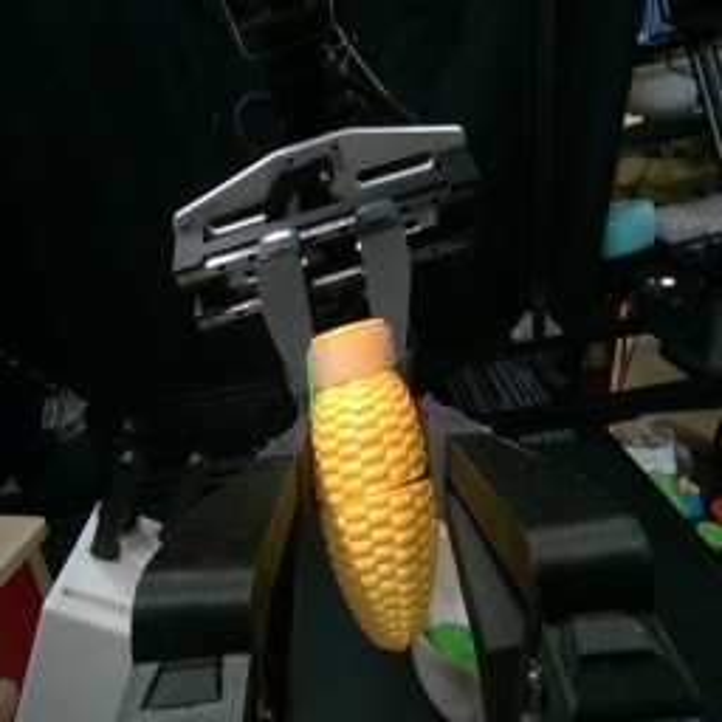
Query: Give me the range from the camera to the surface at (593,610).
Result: Roughly 7.2 cm.
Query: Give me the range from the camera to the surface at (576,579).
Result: Roughly 7.2 cm.
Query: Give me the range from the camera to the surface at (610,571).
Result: Roughly 7.2 cm.
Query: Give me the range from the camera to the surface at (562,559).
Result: Roughly 7.2 cm.
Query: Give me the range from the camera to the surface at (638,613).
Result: Roughly 7.2 cm.
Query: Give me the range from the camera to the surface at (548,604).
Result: Roughly 7.2 cm.
